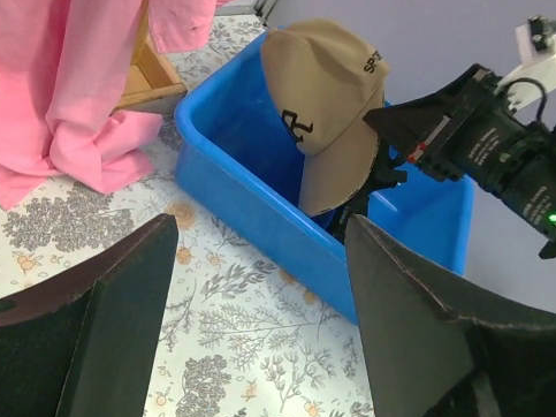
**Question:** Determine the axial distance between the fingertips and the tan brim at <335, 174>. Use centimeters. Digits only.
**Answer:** 22.0

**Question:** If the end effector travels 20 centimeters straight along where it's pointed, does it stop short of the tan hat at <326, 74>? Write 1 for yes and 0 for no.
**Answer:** 1

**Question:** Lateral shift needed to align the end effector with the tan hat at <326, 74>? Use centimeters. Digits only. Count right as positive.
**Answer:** 6.4

